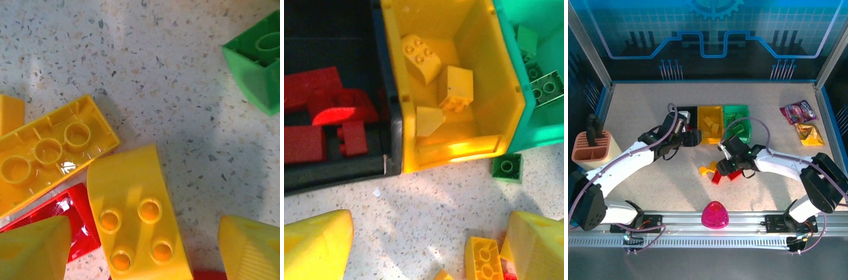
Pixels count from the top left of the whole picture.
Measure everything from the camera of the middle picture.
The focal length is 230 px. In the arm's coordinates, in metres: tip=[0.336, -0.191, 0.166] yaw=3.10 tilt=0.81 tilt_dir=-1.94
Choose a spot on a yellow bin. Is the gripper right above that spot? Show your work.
Yellow bin: pixel (455, 154)
Going straight down, the gripper lands at: (382, 212)
Gap right in the picture ≈ 0.066 m
Gap up in the picture ≈ 0.057 m
Picture right, in the arm's axes = (cos(yaw), sin(yaw)) = (cos(3.10), sin(3.10)) = (-0.999, 0.042)
Picture up, in the arm's axes = (-sin(yaw), cos(yaw)) = (-0.042, -0.999)
Move = gap right · picture right + gap up · picture up = 0.066 · (-0.999, 0.042) + 0.057 · (-0.042, -0.999) = (-0.068, -0.054) m
New position = tip + move = (0.336, -0.191) + (-0.068, -0.054) = (0.268, -0.245) m
Length of the move = √((-0.068)² + (-0.054)²) = 0.087 m
Lined up (within 0.02 m)? 0.087 ≥ 0.02, so no
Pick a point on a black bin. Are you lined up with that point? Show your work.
Black bin: pixel (315, 180)
Going straight down, the gripper lands at: (382, 212)
Gap right in the picture ≈ -0.061 m
Gap up in the picture ≈ 0.026 m
Picture right, in the arm's axes = (cos(yaw), sin(yaw)) = (cos(3.10), sin(3.10)) = (-0.999, 0.042)
Picture up, in the arm's axes = (-sin(yaw), cos(yaw)) = (-0.042, -0.999)
Move = gap right · picture right + gap up · picture up = -0.061 · (-0.999, 0.042) + 0.026 · (-0.042, -0.999) = (0.060, -0.029) m
New position = tip + move = (0.336, -0.191) + (0.060, -0.029) = (0.396, -0.220) m
Length of the move = √(0.060² + (-0.029)²) = 0.067 m
Lined up (within 0.02 m)? 0.067 ≥ 0.02, so no
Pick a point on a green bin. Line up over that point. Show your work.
Green bin: pixel (543, 130)
Going straight down, the gripper lands at: (382, 212)
Gap right in the picture ≈ 0.174 m
Gap up in the picture ≈ 0.091 m
Picture right, in the arm's axes = (cos(yaw), sin(yaw)) = (cos(3.10), sin(3.10)) = (-0.999, 0.042)
Picture up, in the arm's axes = (-sin(yaw), cos(yaw)) = (-0.042, -0.999)
Move = gap right · picture right + gap up · picture up = 0.174 · (-0.999, 0.042) + 0.091 · (-0.042, -0.999) = (-0.178, -0.084) m
New position = tip + move = (0.336, -0.191) + (-0.178, -0.084) = (0.158, -0.275) m
Length of the move = √((-0.178)² + (-0.084)²) = 0.197 m
Already lined up (within 0.02 m)? 0.197 ≥ 0.02, so no
